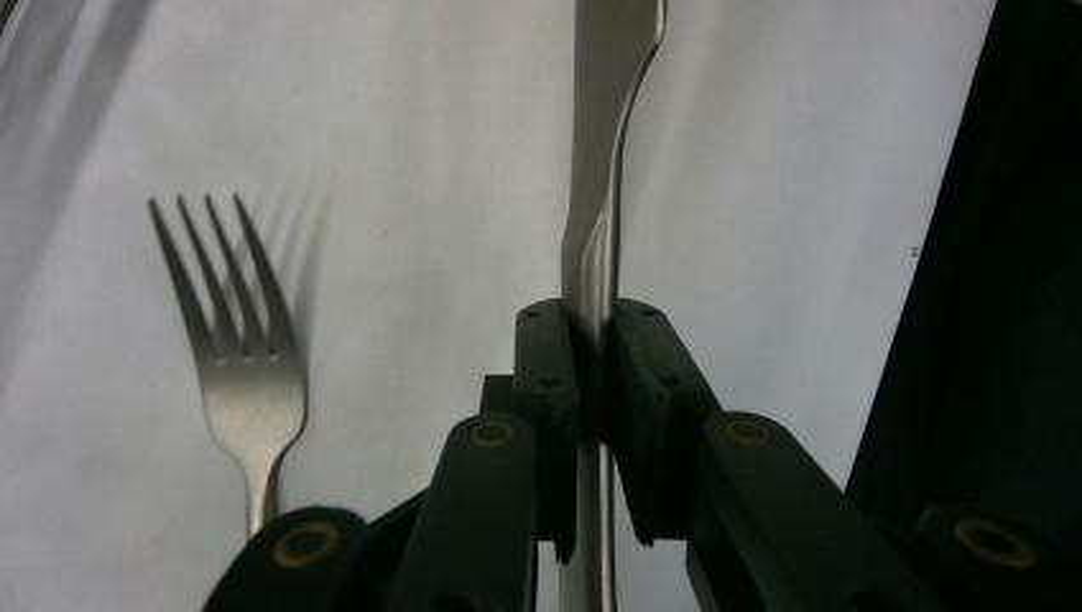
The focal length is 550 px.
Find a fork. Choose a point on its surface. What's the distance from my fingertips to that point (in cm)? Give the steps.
Where the fingertips would meet: at (591, 338), depth ≈ 11.2 cm
Fork: at (253, 383), depth ≈ 13.2 cm
Forward = object depth − fingertip depth = 13.2 − 11.2 = 2.0 cm
Right of the fingertips ≈ -7.9 cm
Down from the fingertips ≈ 1.2 cm
Distance = √(forward² + right² + down²) = √(2.0² + (-7.9)² + 1.2²) = 8.2 cm
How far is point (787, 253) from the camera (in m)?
0.154
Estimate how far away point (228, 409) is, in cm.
13.1
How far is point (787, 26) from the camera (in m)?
0.156
